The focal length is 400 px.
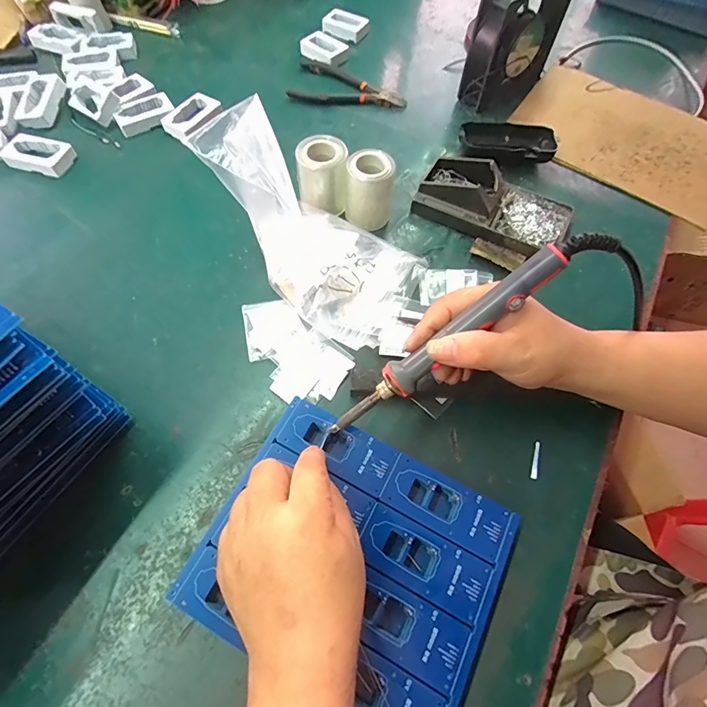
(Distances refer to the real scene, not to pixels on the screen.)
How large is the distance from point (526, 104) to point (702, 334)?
0.378 meters

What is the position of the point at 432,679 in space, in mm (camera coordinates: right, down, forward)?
(49, 204, 254)

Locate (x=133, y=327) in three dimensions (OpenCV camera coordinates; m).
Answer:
(-0.206, -0.024, 0.378)

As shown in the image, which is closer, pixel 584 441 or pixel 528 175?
pixel 584 441

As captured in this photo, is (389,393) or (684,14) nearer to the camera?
(389,393)

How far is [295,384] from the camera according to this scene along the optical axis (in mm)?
353

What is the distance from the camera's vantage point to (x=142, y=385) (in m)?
0.353

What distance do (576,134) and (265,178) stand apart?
398mm

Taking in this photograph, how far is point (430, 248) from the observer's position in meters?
0.434

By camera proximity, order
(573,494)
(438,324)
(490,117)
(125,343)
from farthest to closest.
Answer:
(490,117) > (125,343) > (573,494) > (438,324)

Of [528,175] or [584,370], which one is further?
[528,175]

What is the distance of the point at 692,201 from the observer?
1.492ft

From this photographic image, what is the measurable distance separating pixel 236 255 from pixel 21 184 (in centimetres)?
27.4

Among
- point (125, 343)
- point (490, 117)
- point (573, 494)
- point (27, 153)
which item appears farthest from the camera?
point (490, 117)

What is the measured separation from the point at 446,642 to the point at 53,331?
411 millimetres

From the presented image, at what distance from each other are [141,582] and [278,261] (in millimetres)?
290

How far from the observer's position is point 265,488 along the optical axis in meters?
0.248

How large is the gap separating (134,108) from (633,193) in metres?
0.609

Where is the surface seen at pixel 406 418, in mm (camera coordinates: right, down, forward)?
(45, 56, 347)

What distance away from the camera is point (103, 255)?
0.411 meters

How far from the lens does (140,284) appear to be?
39.8 cm

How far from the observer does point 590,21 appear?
706mm

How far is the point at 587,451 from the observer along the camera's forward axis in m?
0.336
